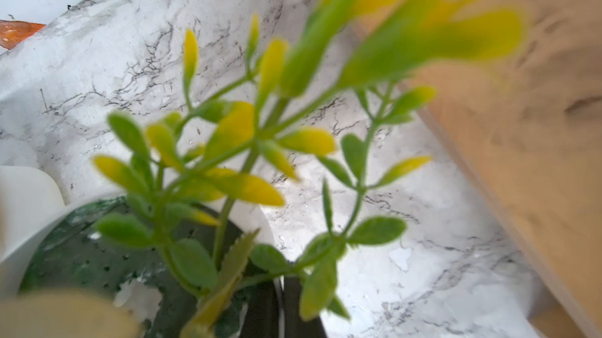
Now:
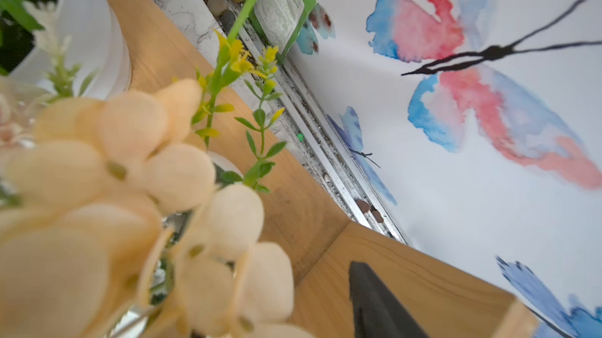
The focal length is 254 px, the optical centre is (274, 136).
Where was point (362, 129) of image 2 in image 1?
out of view
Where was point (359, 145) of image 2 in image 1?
out of view
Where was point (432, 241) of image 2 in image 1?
out of view
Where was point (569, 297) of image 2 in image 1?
out of view
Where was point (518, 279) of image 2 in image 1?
out of view
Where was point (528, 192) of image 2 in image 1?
out of view
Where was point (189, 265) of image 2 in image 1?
moved
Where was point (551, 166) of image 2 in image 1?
out of view
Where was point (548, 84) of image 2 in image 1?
out of view
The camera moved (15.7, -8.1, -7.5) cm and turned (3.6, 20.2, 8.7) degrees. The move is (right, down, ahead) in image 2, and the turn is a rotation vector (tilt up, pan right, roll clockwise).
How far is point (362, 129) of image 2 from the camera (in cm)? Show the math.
Same point in image 1: out of view, so can't triangulate
Depth by eye ~ 29.9 cm
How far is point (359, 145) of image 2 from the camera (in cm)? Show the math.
Same point in image 1: out of view, so can't triangulate
Depth by eye ~ 32.7 cm
